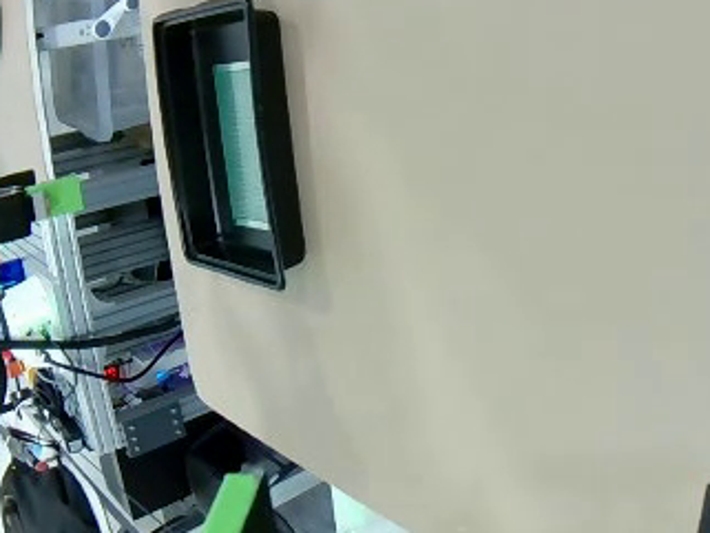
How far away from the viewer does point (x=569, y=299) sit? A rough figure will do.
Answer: 36 centimeters
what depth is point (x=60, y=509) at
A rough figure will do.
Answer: 167 centimeters
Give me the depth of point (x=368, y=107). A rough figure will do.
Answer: 44 centimeters
